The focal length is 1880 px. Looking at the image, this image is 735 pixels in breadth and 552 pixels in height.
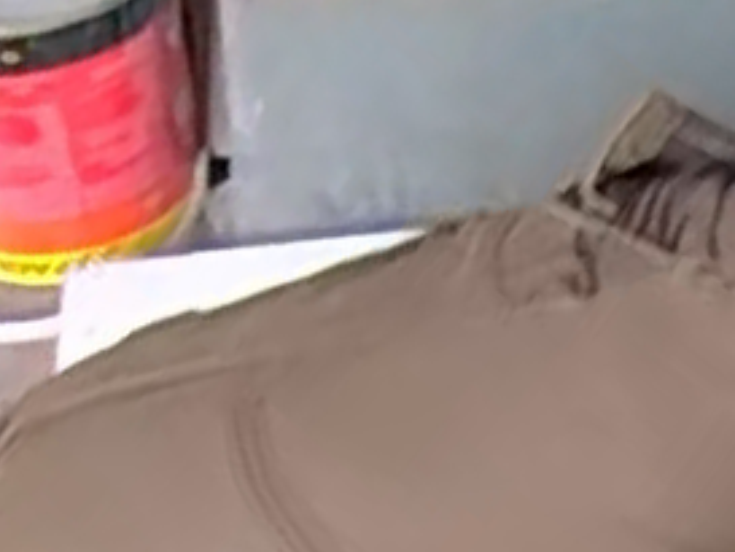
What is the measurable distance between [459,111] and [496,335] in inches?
20.02

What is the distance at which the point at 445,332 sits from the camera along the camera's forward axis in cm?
47.4

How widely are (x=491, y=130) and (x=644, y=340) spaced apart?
51.7 cm

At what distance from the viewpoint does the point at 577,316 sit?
0.47m

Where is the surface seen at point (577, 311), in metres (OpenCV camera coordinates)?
(0.052, 0.009, 0.469)

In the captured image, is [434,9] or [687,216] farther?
[434,9]

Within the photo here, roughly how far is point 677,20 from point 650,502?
57.1 cm

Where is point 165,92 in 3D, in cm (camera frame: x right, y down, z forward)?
(-10.1, -9.2, 95.1)

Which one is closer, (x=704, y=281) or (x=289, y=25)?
(x=704, y=281)

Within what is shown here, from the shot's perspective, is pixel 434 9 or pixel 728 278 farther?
pixel 434 9

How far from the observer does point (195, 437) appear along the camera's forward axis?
47.6cm

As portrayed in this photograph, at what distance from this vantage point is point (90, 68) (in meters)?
0.91

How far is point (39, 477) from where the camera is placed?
19.27 inches

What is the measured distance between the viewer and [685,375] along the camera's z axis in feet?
1.49

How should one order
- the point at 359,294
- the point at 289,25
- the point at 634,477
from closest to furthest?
1. the point at 634,477
2. the point at 359,294
3. the point at 289,25

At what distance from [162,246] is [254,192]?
0.181 ft

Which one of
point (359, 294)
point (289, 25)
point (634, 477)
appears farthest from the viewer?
point (289, 25)

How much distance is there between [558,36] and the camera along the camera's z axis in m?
0.98

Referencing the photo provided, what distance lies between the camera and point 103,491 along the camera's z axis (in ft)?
1.57

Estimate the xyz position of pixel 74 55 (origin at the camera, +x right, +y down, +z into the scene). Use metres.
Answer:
(-0.140, -0.105, 0.902)

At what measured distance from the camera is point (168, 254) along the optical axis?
3.090 feet

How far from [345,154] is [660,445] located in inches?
20.71

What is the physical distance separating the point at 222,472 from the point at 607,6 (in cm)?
56.6
